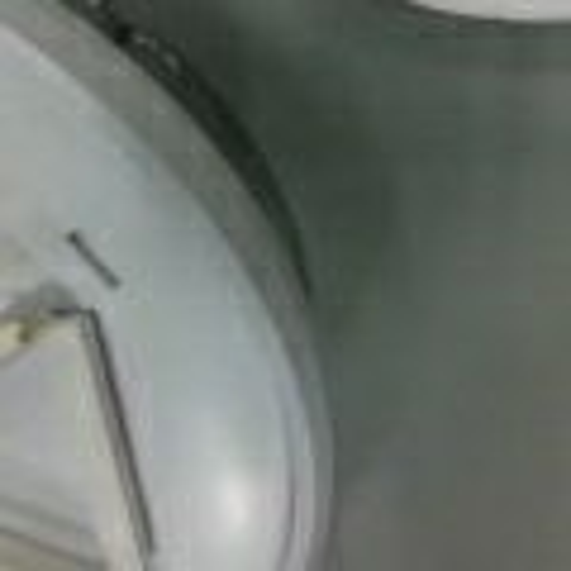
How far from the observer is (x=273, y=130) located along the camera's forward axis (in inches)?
9.48

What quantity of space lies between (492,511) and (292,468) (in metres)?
0.14

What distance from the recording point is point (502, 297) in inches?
10.11

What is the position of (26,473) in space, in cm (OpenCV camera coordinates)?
(-7.8, 4.6, 20.1)

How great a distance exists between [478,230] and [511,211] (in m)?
0.01

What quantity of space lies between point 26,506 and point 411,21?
0.18 meters

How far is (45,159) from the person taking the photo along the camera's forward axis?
0.16 metres

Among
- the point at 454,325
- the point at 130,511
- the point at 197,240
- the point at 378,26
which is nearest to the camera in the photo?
the point at 197,240

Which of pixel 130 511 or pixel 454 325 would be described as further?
pixel 454 325

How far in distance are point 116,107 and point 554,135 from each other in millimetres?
145

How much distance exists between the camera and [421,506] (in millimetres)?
296

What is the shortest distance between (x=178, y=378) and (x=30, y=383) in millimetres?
40

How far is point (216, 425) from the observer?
182 millimetres

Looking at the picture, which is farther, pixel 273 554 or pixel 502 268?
pixel 502 268

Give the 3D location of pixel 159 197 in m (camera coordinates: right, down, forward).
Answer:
(-0.032, -0.024, 0.153)

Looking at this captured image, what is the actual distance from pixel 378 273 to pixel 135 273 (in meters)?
0.11

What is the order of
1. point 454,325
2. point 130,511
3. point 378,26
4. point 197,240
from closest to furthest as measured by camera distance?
point 197,240 < point 130,511 < point 378,26 < point 454,325

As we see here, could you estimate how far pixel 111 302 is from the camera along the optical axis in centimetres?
17.3

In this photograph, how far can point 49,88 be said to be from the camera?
145 millimetres

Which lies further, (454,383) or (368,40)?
(454,383)

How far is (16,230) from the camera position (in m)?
0.17

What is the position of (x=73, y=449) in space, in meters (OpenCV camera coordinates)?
(-0.063, 0.038, 0.195)

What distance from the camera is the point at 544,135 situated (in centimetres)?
23.1
